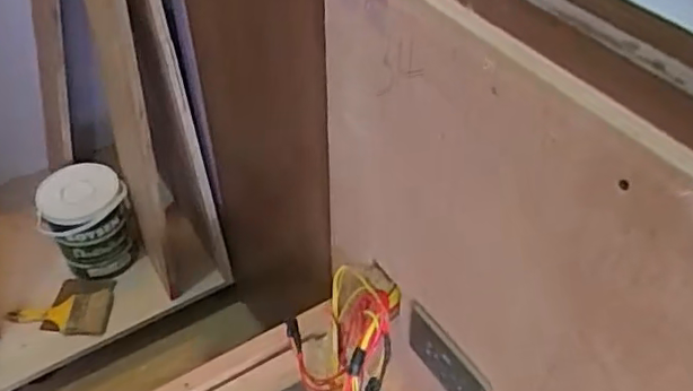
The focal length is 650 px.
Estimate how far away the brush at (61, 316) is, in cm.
144.2
